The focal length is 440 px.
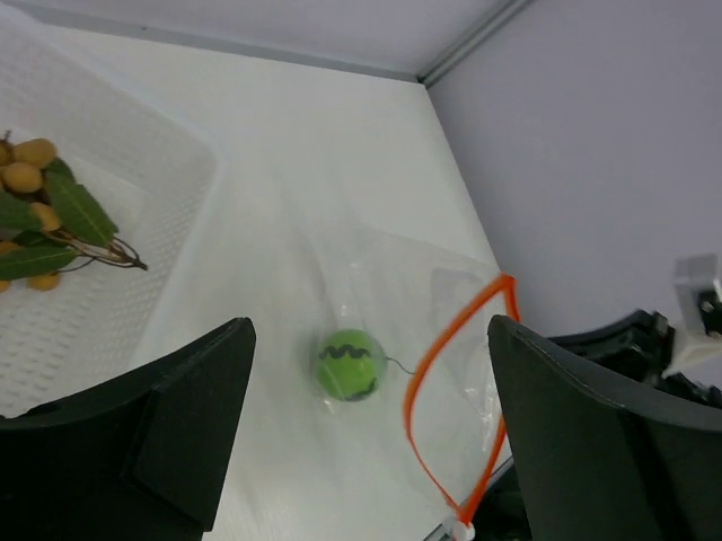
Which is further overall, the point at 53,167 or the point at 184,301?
the point at 184,301

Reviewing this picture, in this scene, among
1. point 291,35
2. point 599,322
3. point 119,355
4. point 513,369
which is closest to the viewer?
point 513,369

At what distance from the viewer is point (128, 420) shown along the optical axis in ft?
0.244

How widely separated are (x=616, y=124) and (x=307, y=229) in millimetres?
532

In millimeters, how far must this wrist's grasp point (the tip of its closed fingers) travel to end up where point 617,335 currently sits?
247

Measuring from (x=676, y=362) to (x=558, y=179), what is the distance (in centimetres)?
56.8

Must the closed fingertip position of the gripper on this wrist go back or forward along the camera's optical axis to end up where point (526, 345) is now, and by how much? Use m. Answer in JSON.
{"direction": "back", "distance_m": 0.036}

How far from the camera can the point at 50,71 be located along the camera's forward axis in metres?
0.377

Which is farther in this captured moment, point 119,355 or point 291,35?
point 291,35

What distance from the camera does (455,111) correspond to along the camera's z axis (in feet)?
3.002

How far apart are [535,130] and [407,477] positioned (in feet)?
2.071

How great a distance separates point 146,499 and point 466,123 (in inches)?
36.35

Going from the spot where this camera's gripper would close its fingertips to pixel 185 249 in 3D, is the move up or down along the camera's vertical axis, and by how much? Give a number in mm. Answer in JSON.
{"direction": "up", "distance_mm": 38}

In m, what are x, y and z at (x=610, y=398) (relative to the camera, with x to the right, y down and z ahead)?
(0.044, 0.023, 0.078)

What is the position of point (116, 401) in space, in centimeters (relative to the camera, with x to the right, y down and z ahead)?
(-4.5, 2.3, 7.8)

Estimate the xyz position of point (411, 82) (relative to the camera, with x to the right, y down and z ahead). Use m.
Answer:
(0.090, -0.381, 0.887)

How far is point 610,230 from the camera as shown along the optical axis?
74.7 centimetres

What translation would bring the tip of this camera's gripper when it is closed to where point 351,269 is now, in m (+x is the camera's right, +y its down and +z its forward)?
(-0.023, -0.021, 0.476)

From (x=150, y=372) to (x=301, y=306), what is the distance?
46.3cm

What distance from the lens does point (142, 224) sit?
1.491 ft

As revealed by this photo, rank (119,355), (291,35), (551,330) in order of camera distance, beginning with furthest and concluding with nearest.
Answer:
(551,330)
(291,35)
(119,355)

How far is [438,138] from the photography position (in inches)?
34.54

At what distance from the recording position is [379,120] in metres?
0.776

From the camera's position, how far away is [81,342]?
0.392 m

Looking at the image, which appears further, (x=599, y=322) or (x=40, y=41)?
(x=599, y=322)

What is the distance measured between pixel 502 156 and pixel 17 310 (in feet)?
2.591

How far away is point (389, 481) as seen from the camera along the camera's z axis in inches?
21.80
